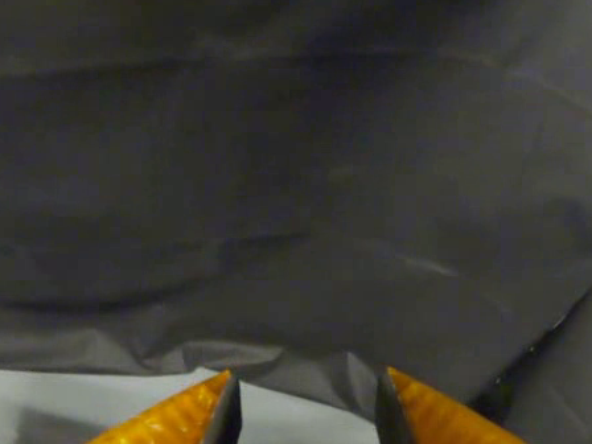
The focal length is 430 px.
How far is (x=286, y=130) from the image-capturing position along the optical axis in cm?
38.9

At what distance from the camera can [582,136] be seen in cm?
37.7

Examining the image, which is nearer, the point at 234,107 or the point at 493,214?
the point at 234,107

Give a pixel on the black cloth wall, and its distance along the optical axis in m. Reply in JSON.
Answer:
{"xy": [258, 167], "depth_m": 0.422}

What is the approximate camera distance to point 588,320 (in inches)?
19.34

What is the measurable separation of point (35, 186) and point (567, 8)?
57.0 cm

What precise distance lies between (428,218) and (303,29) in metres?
0.300

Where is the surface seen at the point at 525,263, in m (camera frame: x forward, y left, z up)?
(0.511, -0.306, -0.066)

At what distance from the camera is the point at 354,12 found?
29.6 cm

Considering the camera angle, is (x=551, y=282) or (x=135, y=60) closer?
(x=135, y=60)

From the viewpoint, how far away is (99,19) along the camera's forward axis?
10.42 inches

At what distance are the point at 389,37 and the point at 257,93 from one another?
4.94 inches

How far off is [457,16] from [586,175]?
264mm

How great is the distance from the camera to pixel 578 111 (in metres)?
0.359

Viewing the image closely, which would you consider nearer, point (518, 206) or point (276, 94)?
point (276, 94)

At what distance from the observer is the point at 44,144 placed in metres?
0.357

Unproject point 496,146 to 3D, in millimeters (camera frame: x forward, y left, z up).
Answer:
(412, -212, 92)

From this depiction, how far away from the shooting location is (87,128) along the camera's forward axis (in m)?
0.352
